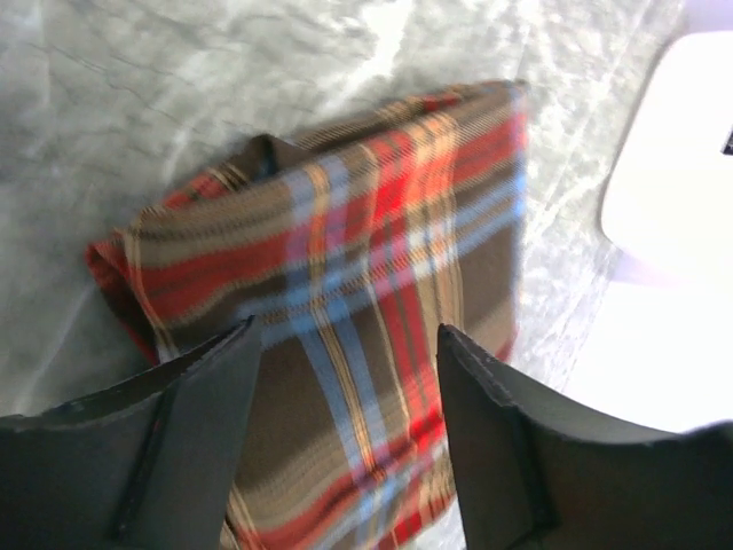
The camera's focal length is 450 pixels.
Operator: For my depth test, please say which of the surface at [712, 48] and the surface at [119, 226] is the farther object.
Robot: surface at [712, 48]
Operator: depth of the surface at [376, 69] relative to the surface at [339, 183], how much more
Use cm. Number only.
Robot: 4.0
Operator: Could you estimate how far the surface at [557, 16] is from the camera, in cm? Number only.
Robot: 28.3
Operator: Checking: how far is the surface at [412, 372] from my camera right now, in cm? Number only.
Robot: 20.3
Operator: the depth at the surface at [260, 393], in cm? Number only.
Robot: 15.6
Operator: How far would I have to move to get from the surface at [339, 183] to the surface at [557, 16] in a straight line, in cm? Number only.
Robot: 23.3
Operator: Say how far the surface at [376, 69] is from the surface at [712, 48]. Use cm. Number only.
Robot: 43.5
